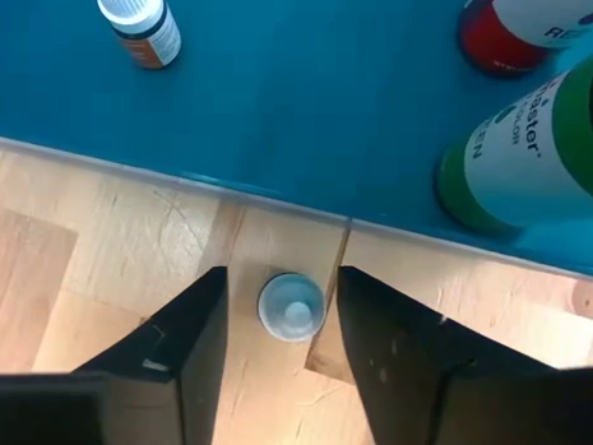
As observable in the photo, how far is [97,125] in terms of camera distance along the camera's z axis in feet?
0.460

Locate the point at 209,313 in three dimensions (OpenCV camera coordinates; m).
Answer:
(-0.016, 0.017, 0.076)

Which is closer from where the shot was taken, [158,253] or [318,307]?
[318,307]

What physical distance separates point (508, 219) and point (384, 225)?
0.036 meters

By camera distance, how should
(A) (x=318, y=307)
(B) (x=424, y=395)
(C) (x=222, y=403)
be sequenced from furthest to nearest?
(C) (x=222, y=403), (A) (x=318, y=307), (B) (x=424, y=395)

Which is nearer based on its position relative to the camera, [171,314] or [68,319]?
[171,314]

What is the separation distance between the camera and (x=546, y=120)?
0.299 feet

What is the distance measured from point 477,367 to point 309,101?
108 mm

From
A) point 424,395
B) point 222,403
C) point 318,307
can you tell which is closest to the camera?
point 424,395

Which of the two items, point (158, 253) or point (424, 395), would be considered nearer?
point (424, 395)

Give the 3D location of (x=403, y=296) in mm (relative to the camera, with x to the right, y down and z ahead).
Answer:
(22, 15, 90)

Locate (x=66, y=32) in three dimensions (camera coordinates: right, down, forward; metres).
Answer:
(-0.084, -0.070, 0.143)

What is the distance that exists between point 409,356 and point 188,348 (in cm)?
3.8

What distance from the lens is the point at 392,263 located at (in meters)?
0.145

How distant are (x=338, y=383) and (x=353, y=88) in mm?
101

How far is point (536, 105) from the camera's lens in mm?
97

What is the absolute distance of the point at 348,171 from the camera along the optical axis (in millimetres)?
145

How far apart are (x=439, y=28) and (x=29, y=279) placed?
170 millimetres

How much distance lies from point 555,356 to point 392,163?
0.272 feet

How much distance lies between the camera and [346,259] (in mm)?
144

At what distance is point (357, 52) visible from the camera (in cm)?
15.1

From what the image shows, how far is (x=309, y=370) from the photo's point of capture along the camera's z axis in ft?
0.455

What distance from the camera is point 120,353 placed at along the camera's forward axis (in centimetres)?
6.1
